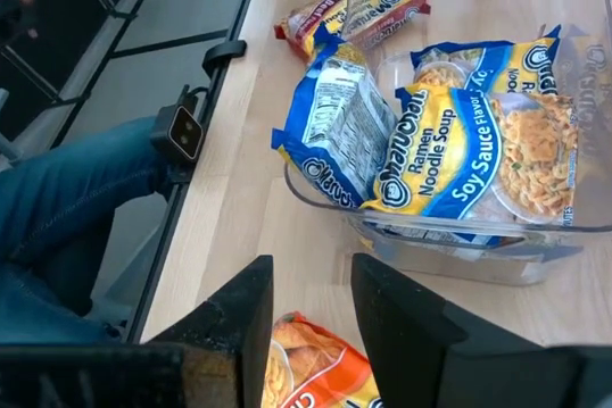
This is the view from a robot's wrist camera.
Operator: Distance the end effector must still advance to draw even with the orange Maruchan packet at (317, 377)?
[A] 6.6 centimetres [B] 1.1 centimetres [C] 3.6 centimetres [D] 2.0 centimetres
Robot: A
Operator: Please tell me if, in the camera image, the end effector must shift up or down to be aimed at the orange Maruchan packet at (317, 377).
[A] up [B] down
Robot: B
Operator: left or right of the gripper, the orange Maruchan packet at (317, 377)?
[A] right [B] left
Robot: A
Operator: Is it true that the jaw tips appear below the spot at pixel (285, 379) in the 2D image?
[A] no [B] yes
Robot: A
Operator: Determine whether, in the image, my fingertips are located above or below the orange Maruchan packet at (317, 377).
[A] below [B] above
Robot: B
